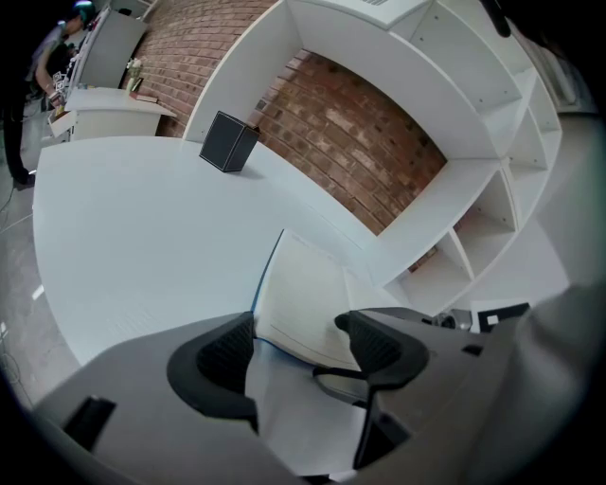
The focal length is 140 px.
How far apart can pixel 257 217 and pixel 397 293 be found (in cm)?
50.2

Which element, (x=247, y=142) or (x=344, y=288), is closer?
(x=344, y=288)

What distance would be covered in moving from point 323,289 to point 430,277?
0.560 m

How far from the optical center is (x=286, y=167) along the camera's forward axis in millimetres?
496

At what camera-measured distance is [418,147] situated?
1.372 feet

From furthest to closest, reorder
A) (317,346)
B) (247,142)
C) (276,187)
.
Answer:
1. (276,187)
2. (247,142)
3. (317,346)

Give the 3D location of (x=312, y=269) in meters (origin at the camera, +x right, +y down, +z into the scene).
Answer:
(0.018, 0.046, 0.240)

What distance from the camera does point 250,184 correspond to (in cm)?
34.4

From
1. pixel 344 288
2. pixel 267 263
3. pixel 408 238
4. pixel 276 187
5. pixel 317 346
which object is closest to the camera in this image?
pixel 317 346

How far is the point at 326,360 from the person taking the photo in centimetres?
12.7

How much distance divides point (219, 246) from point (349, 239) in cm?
49.9

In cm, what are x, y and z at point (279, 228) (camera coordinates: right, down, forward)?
(-4.4, -2.6, 27.4)

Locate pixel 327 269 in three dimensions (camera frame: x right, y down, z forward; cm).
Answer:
(4.7, 5.2, 26.9)

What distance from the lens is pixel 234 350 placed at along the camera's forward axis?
6.2 cm

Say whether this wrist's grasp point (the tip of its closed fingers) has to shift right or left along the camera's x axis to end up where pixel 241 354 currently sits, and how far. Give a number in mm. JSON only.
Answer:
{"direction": "left", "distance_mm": 44}

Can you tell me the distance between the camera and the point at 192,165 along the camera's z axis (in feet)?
0.781

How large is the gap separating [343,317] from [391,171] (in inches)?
23.14

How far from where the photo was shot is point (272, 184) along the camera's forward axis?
44.8cm

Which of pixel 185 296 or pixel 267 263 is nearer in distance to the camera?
pixel 185 296

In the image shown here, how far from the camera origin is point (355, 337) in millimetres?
82

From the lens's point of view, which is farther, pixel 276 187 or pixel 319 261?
pixel 276 187

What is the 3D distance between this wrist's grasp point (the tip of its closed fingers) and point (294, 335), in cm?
5.1

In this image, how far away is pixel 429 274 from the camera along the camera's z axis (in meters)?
0.478

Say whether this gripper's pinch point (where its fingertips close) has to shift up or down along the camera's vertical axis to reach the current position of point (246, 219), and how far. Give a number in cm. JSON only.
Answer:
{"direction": "up", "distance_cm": 9.2}

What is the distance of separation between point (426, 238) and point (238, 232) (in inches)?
17.09

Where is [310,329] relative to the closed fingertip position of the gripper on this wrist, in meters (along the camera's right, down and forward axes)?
(0.001, 0.046, 0.039)

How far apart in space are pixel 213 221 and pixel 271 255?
9.5 cm
